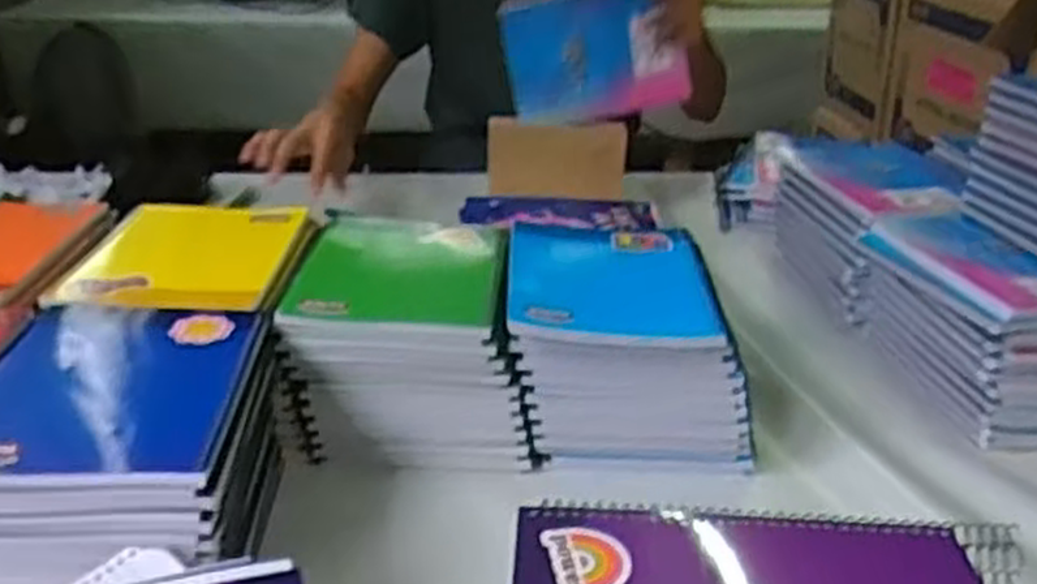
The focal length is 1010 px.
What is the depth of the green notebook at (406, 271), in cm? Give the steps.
Endpoints: (297, 269), (499, 284)
Physical size ≈ 15.2 cm
Apparent size = sqrt((499 - 297)^2 + (284 - 269)^2) = 203 px
Depth = focal length * physical size / apparent size = 1010 * 15.2 / 203 = 75.6 cm
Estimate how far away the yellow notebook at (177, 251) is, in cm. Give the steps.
Endpoints: (38, 302), (314, 223)
Physical size ≈ 21.9 cm
Apparent size = sqrt((314 - 38)^2 + (302 - 223)^2) = 287 px
Depth = focal length * physical size / apparent size = 1010 * 21.9 / 287 = 77.1 cm
